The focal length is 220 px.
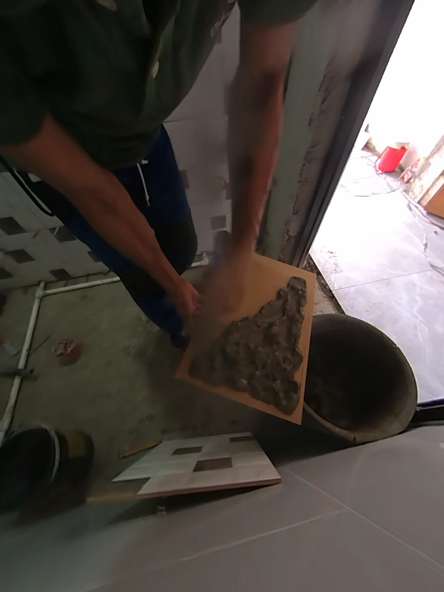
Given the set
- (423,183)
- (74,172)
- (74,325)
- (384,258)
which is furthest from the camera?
(423,183)

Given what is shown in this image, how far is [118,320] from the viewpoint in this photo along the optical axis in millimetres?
1007

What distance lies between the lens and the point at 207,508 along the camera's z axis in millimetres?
363

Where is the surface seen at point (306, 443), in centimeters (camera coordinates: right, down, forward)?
(23.4, 41.0, 59.8)

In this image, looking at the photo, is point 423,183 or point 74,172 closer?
point 74,172

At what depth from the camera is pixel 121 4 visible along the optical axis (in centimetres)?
11.3

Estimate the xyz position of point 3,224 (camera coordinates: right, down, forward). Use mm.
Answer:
(-865, -282, 854)

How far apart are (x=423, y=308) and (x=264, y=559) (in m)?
1.13

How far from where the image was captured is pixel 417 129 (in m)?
1.31

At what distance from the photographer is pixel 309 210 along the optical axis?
0.81 m

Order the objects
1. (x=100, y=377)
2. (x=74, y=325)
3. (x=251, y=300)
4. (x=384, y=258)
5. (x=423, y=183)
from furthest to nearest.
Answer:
(x=423, y=183) > (x=384, y=258) > (x=74, y=325) > (x=100, y=377) > (x=251, y=300)

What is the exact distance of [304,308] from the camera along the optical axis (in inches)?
25.29

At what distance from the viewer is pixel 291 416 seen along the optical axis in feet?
1.60

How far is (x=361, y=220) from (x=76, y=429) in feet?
6.41

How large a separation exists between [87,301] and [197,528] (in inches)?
40.44

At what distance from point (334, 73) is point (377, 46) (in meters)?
0.09

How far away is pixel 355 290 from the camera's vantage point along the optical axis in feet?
3.38

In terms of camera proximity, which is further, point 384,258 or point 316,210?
point 384,258

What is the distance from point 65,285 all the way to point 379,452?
4.656ft

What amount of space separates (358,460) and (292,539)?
199 millimetres

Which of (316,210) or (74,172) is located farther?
(316,210)

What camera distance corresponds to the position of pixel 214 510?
36.3 cm

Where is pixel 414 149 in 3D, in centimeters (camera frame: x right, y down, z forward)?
(139.2, -105.8, 156.1)
